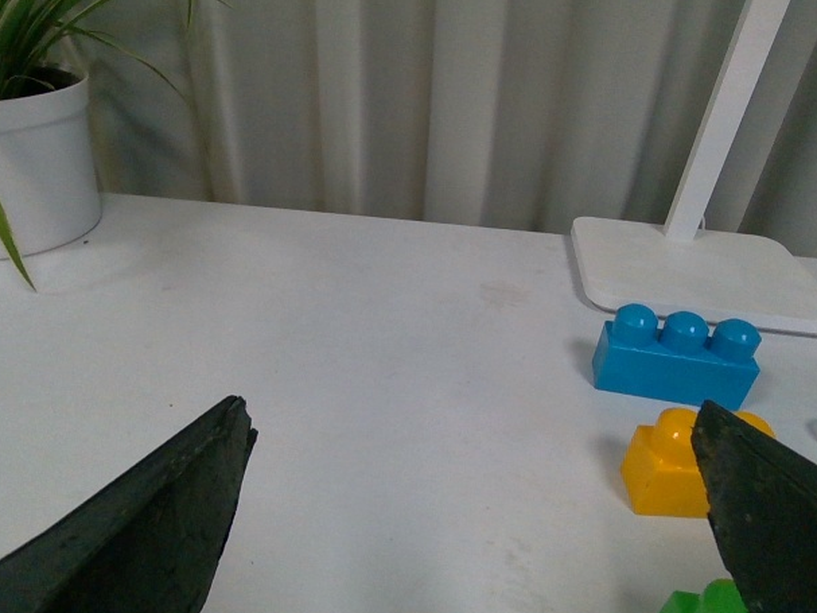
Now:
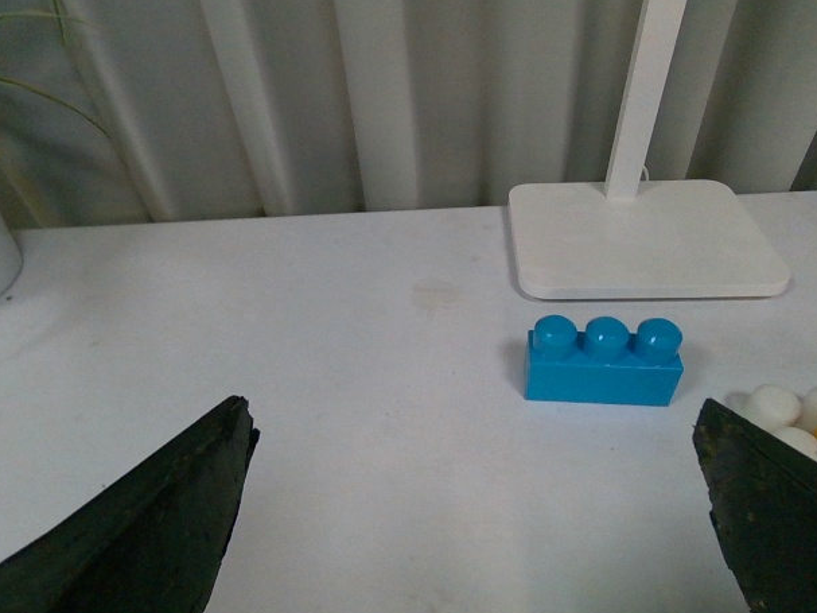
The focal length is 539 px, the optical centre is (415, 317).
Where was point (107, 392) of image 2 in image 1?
[177, 330]
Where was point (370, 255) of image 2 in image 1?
[437, 256]
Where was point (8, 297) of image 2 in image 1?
[85, 241]
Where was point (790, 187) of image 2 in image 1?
out of view
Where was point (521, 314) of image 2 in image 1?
[586, 319]
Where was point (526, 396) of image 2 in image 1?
[597, 386]
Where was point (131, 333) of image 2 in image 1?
[203, 286]
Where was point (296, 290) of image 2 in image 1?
[366, 274]
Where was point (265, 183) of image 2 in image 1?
[338, 186]
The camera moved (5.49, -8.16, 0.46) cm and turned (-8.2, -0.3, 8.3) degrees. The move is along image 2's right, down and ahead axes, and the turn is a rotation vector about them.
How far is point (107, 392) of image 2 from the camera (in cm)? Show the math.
Match in image 1: (177, 330)
Lens distortion: small
Corrected for the turn = (177, 330) rotated by (8.2, 0.3, -8.3) degrees = (179, 287)
Disparity in y = 287 - 392 = -105 px
Pixels from centre = 287 - 317 = -30 px
Depth = (focal length * move down - pixels from centre * move ahead) / disparity = (539 * (-8.16) - (-30) * 0.46) / (-105) = (-4398.24 - (-13.8)) / (-105) = -4384.44 / (-105) = 41.8 cm
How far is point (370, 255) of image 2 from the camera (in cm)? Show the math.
Match in image 1: (437, 256)
Lens distortion: small
Corrected for the turn = (437, 256) rotated by (8.2, 0.3, -8.3) degrees = (425, 173)
Disparity in y = 173 - 255 = -82 px
Pixels from centre = 173 - 317 = -144 px
Depth = (focal length * move down - pixels from centre * move ahead) / disparity = (539 * (-8.16) - (-144) * 0.46) / (-82) = (-4398.24 - (-66.24)) / (-82) = -4332 / (-82) = 52.8 cm
